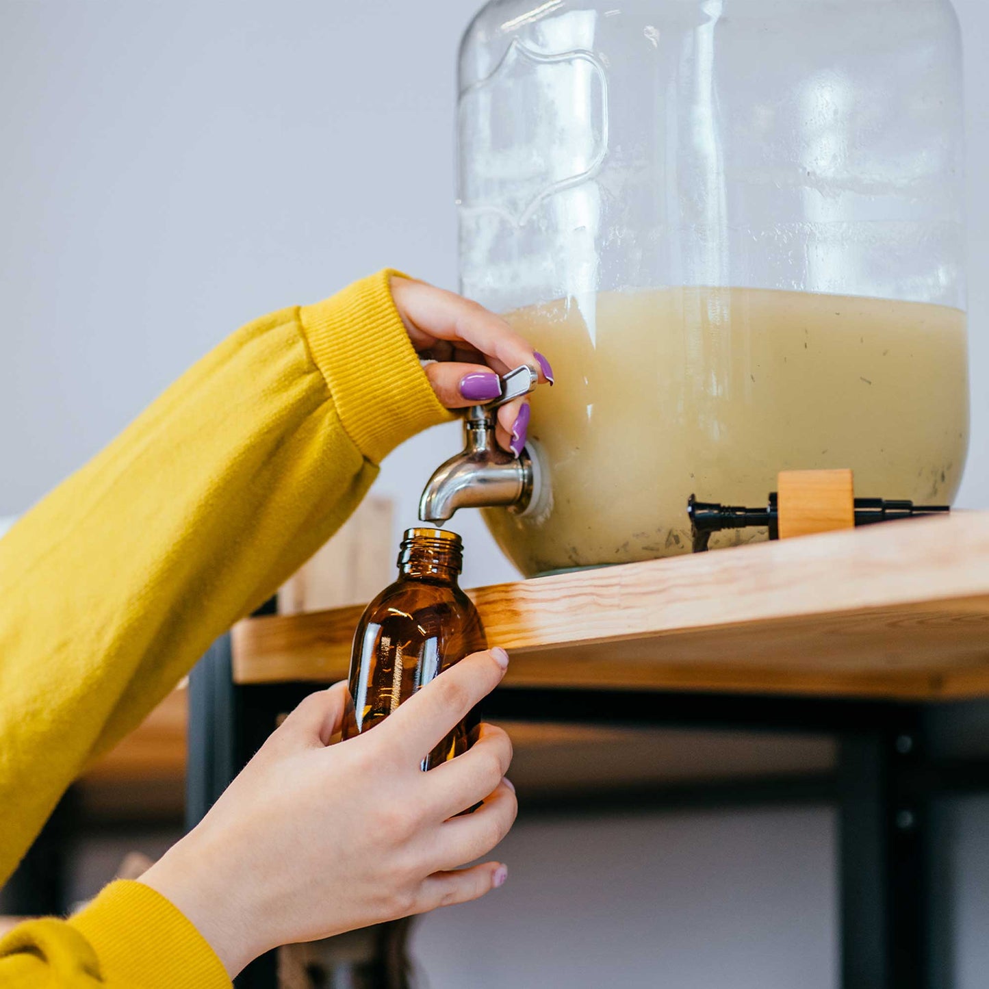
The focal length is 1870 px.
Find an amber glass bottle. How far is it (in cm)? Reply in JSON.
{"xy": [415, 636], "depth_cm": 77.9}
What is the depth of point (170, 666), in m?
0.977
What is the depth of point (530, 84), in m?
0.881
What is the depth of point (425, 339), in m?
0.913
